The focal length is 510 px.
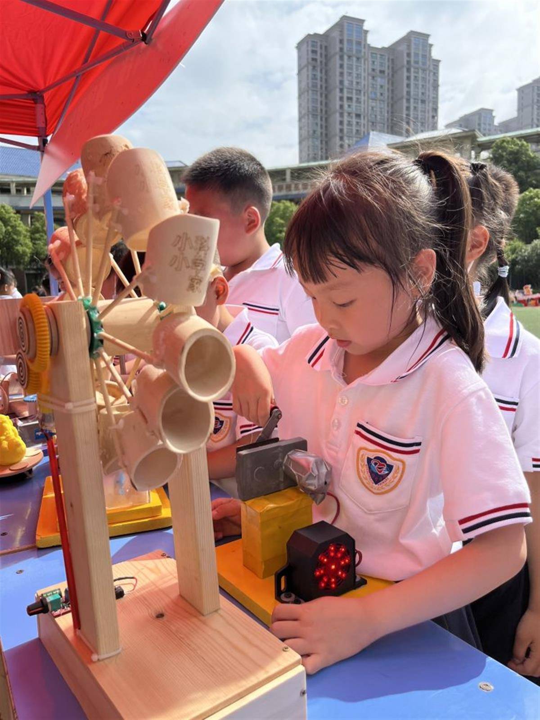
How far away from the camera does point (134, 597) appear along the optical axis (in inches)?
26.6

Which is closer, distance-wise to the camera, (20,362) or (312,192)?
(20,362)

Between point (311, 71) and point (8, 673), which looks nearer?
point (8, 673)

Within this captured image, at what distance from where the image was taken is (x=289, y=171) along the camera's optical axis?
31984 mm

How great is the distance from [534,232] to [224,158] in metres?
21.3

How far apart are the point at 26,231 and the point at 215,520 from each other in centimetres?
2361

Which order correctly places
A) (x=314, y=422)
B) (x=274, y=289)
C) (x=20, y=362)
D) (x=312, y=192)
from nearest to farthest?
(x=20, y=362), (x=312, y=192), (x=314, y=422), (x=274, y=289)

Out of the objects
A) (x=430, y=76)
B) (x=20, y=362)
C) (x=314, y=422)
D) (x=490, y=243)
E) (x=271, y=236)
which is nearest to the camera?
(x=20, y=362)

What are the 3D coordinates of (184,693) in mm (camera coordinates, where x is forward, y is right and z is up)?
(508, -85, -334)

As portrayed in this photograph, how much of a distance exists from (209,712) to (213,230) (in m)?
0.46

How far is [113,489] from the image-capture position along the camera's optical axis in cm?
98

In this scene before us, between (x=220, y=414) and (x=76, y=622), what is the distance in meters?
0.63

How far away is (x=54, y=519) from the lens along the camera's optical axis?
99 centimetres

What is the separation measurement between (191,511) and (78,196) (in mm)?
381

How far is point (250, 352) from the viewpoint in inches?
41.1

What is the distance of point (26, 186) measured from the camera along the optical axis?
27797 millimetres

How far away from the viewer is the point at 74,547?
570mm

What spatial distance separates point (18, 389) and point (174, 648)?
188 centimetres

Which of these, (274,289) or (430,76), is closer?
(274,289)

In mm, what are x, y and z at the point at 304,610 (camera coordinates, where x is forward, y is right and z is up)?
(642, 44, -318)

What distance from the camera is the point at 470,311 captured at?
826 millimetres

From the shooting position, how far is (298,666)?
55 centimetres

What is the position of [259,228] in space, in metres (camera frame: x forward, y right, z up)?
(1.90, -0.04, 0.49)
